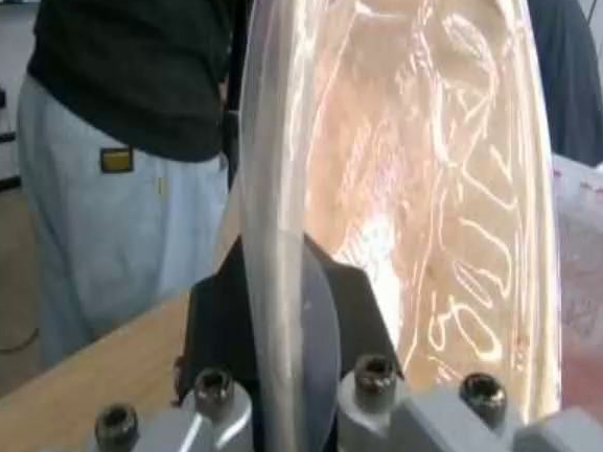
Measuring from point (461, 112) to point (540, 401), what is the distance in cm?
7.5

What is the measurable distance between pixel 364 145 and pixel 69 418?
1.663 feet

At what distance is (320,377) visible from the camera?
108 millimetres

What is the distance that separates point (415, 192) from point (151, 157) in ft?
2.042

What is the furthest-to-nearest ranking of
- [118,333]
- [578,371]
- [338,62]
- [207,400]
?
[118,333] > [578,371] > [338,62] > [207,400]

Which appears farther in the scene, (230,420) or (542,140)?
(542,140)

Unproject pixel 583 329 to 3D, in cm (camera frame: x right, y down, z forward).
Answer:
(22.7, 6.3, 44.6)

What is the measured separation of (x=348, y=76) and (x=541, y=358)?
0.092 meters

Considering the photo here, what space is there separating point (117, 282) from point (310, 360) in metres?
0.717

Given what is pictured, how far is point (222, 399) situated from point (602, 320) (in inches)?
16.71

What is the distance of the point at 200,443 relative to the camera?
87mm

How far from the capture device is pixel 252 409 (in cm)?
10.6

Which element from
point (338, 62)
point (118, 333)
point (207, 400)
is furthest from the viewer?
point (118, 333)

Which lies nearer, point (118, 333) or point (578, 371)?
point (578, 371)

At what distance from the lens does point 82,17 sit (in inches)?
27.99

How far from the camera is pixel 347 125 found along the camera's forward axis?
175 millimetres

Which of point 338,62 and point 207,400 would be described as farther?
point 338,62

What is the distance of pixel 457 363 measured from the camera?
0.602 feet

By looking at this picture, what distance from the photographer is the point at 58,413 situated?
0.551 meters

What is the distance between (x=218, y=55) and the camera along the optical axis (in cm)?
80.5

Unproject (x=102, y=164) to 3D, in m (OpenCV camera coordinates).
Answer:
(-0.295, -0.069, 0.714)

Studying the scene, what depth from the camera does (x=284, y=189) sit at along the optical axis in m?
0.110

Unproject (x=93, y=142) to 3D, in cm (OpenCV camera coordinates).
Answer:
(-30.9, -9.4, 71.1)
